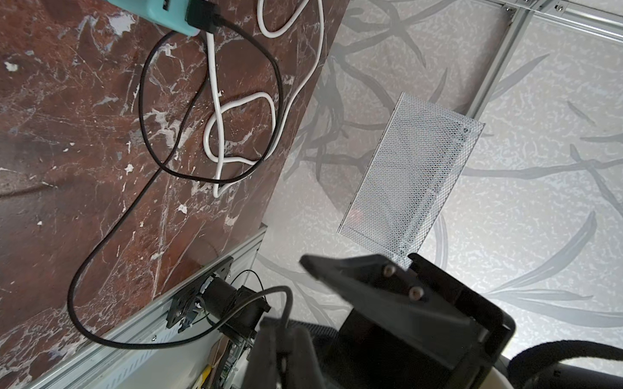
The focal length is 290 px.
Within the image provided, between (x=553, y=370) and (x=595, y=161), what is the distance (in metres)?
0.72

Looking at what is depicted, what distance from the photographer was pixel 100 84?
0.666 feet

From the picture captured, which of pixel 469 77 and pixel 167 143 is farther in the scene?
pixel 469 77

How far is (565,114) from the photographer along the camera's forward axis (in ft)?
2.29

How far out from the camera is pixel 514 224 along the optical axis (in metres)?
0.75

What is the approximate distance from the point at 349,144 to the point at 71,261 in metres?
0.67

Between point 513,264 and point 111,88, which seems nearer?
point 111,88

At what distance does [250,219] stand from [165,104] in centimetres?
45.2

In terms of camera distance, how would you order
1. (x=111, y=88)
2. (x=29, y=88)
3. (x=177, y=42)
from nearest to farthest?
(x=29, y=88) → (x=111, y=88) → (x=177, y=42)

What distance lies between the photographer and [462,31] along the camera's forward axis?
0.71m

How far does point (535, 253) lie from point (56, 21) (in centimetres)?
93.1

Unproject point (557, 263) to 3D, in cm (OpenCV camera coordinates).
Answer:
(56.7, 14.8, 74.1)

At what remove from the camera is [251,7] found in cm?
33.8

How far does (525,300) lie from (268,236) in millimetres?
674

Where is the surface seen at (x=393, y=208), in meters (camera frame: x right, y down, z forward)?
(0.205, 0.032, 0.765)

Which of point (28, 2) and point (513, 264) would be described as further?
point (513, 264)

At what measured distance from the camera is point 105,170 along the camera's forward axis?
0.793 feet

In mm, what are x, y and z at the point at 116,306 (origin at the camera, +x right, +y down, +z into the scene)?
(-246, 132, 346)

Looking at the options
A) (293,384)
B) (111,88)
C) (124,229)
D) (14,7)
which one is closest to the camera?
(293,384)

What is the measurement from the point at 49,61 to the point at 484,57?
823mm

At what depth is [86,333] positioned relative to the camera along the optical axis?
0.29 metres

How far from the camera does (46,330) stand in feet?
0.84

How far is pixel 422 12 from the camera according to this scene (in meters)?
0.72
